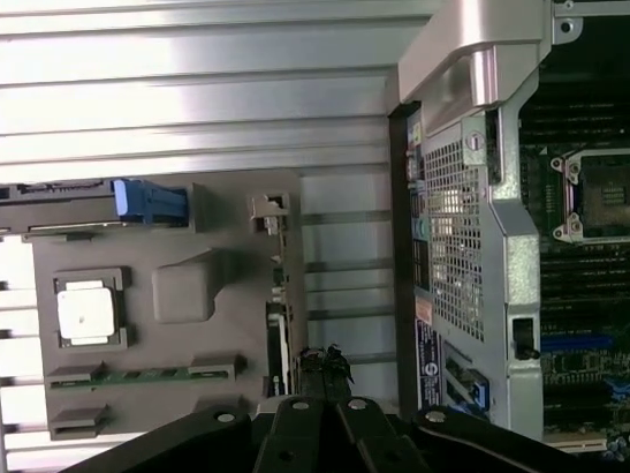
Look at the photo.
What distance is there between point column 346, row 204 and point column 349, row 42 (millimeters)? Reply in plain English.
About 133 mm, straight-line.
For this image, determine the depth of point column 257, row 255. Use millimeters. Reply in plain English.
Roughly 369 mm.
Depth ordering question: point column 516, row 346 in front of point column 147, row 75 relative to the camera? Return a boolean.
true
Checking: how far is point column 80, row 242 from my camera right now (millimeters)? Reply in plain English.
Maybe 357 mm.
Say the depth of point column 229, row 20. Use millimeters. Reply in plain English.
Somewhere near 363 mm.
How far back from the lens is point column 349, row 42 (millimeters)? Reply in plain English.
Estimated at 369 mm.
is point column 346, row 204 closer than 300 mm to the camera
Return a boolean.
false
